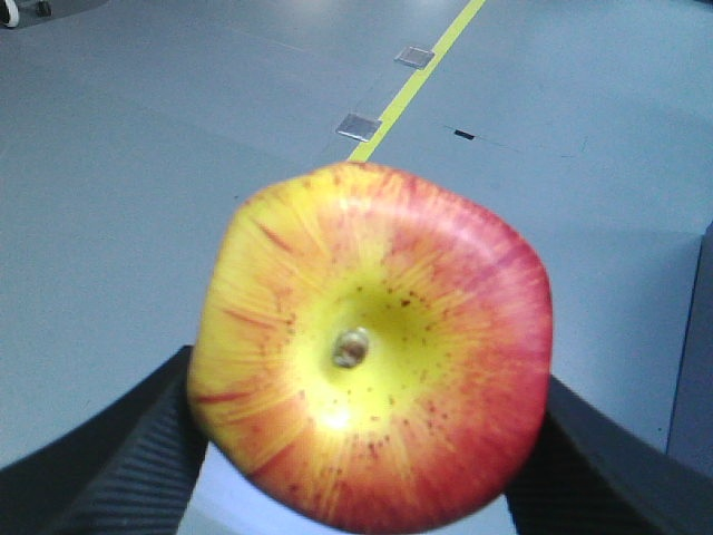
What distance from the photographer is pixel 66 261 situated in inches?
57.52

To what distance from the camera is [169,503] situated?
99 mm

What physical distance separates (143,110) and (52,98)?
1.067 ft

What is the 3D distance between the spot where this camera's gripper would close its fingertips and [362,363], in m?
0.022

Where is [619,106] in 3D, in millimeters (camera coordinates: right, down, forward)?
(890, -481, 1858)

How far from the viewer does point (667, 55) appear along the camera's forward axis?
80.61 inches

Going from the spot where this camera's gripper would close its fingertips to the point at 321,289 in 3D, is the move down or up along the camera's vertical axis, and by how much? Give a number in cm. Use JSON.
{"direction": "up", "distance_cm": 2.3}

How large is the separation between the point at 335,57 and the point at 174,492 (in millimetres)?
2079

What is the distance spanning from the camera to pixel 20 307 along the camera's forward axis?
137.6cm

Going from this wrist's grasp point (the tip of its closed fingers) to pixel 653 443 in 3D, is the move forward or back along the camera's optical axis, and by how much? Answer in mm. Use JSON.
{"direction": "forward", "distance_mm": 916}

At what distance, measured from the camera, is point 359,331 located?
0.330ft

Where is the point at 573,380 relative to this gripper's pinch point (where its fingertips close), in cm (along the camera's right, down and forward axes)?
(49.5, 26.8, 113.2)

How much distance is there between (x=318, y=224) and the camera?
9.9 centimetres

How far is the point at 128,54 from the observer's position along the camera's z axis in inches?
80.60

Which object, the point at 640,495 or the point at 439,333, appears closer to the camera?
the point at 640,495

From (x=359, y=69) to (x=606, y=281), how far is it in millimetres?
1121

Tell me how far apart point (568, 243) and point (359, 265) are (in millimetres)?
1512

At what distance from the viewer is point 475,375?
0.311 ft

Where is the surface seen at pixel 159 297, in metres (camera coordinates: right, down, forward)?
(-0.492, 0.120, 1.392)

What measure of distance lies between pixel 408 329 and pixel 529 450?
0.095ft

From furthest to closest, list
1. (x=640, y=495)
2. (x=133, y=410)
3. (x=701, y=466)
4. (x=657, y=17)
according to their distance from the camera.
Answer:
(x=657, y=17) → (x=701, y=466) → (x=133, y=410) → (x=640, y=495)

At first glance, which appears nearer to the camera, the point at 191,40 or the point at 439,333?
the point at 439,333

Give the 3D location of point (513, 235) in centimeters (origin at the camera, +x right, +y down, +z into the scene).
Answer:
(3.0, -0.3, 10.5)

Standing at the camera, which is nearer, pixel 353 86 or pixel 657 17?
pixel 353 86

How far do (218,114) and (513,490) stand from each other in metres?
1.878

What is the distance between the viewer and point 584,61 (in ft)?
6.630

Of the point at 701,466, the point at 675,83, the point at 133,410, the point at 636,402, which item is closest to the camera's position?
the point at 133,410
